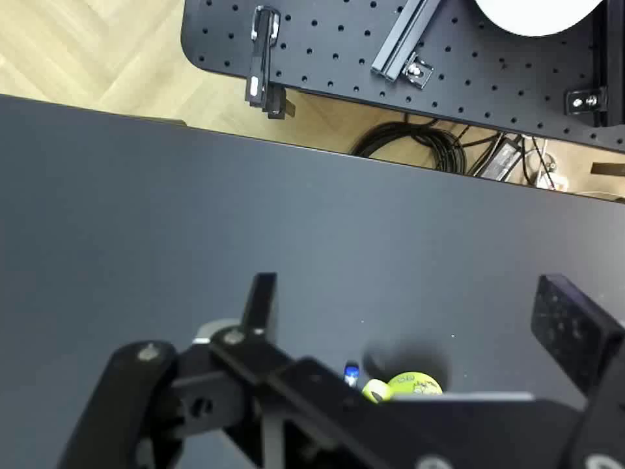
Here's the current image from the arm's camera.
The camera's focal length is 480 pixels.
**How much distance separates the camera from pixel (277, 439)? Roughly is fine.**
10 cm

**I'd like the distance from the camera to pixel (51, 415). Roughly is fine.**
71 cm

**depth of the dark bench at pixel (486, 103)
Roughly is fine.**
54 cm

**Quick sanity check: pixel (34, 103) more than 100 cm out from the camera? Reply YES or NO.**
NO

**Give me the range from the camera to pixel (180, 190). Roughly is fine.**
62 cm

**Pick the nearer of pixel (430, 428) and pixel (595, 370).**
pixel (430, 428)

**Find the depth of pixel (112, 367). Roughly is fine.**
10 cm

